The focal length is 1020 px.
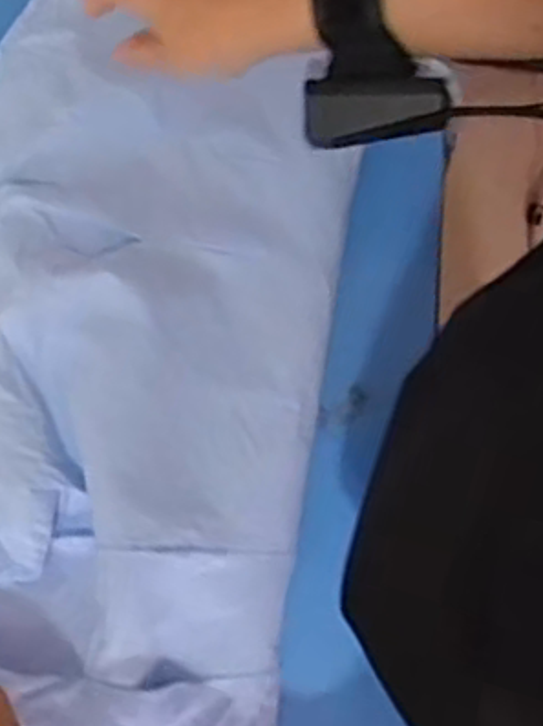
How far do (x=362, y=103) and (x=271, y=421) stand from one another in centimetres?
17.9

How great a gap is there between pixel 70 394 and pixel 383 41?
248mm

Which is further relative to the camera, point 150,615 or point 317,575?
point 317,575

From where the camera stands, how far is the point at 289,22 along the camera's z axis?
494mm

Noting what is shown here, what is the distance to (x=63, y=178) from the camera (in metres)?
0.597

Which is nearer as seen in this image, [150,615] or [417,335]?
[150,615]

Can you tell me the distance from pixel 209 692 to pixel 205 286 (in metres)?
0.214

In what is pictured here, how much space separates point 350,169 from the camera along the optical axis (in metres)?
0.597

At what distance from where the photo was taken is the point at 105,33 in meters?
0.606

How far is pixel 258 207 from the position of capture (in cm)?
59.3

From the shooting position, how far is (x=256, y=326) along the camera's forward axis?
1.882 ft

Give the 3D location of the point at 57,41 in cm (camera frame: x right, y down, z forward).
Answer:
(-13.3, -20.0, 61.5)

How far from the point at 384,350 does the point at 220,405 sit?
4.11 inches

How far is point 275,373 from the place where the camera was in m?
0.567

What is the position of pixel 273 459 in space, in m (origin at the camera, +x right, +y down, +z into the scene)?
(0.001, 0.052, 0.557)

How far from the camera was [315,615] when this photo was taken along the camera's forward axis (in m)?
0.588

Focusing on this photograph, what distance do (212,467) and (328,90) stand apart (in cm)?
20.8

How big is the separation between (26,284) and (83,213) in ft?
0.200

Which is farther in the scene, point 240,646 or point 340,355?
point 340,355

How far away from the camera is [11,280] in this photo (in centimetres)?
55.3

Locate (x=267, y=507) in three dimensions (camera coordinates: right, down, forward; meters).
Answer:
(-0.002, 0.076, 0.551)
